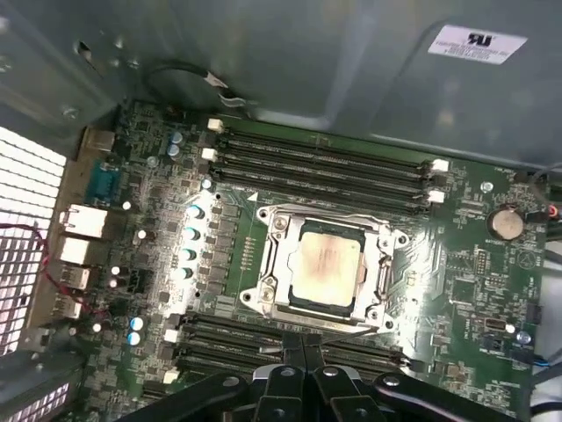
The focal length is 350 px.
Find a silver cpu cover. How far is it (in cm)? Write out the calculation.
Position in the image: (327, 261)
Edge pixels: (316, 326), (332, 211)
Size in pixels = √((332 − 316)² + (326 − 211)²) = 116 px
Actual size ≈ 7.5 cm
Depth = focal length × actual size / size in pixels = 350 × 7.5 / 116 = 22.6 cm
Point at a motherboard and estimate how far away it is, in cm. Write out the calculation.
Position in the image: (248, 232)
Edge pixels: (59, 256), (539, 294)
Size in pixels = √((539 − 59)² + (294 − 256)²) = 482 px
Actual size ≈ 30.4 cm
Depth = focal length × actual size / size in pixels = 350 × 30.4 / 482 = 22.1 cm
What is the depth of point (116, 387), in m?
0.22
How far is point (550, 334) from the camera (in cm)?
23.7
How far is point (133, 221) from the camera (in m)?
0.23
